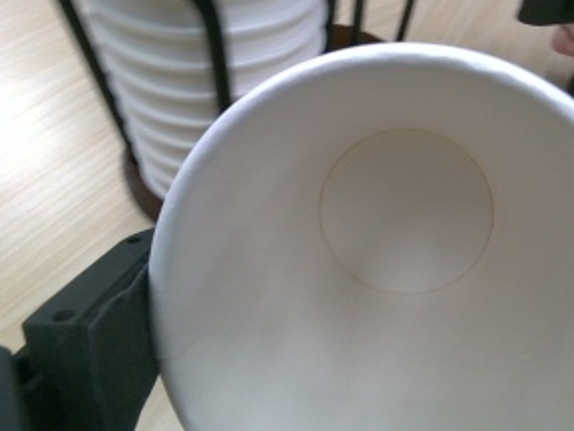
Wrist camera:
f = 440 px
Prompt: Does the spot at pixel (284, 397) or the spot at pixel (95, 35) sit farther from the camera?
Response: the spot at pixel (95, 35)

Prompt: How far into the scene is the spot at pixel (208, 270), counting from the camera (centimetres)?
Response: 8.5 centimetres

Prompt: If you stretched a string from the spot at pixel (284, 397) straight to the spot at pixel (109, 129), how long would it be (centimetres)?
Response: 21.2 centimetres

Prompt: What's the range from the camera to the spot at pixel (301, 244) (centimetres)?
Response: 11.1 centimetres

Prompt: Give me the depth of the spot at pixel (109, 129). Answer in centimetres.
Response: 25.7 centimetres

